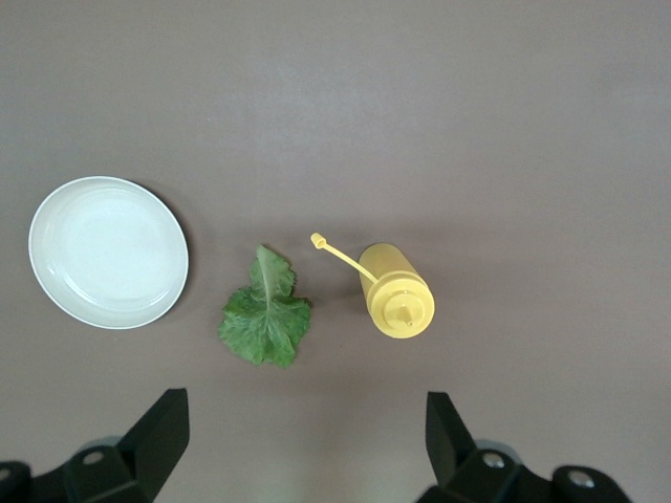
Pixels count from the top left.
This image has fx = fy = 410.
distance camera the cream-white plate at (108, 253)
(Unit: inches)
20.9 inches.

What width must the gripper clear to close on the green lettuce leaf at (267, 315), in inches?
4.4 inches or so.

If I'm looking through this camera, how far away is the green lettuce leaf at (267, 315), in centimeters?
Approximately 53.6 centimeters.

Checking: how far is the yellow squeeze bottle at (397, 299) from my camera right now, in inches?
Close to 14.8 inches.

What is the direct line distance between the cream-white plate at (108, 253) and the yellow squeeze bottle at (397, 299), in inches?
approx 15.4 inches

